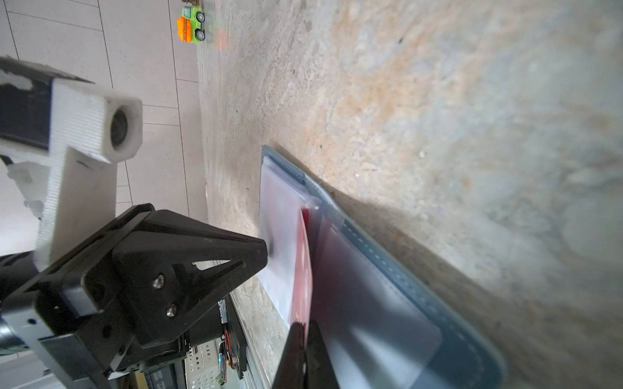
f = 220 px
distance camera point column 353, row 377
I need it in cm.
9.6 cm
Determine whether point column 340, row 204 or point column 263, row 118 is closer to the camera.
point column 340, row 204
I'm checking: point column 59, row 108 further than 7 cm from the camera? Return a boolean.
true
